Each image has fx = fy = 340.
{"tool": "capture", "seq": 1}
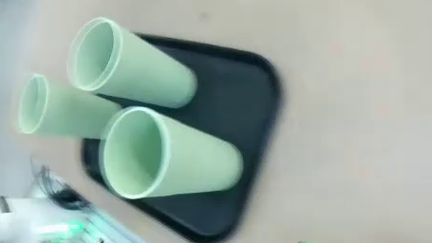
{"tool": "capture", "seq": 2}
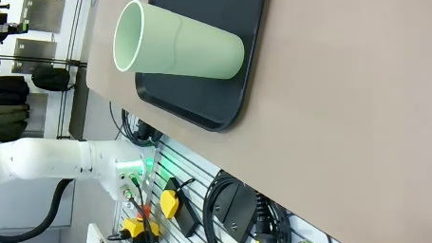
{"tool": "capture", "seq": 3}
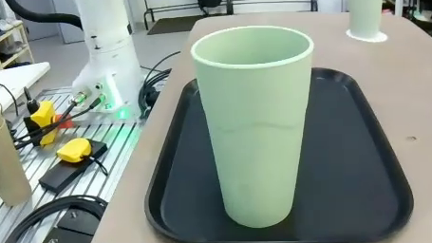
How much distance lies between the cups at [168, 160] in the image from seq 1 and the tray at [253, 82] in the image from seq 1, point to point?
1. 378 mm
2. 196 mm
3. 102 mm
2. 196 mm
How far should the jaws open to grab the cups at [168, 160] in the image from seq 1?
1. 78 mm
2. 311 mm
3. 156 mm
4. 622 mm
1. 78 mm
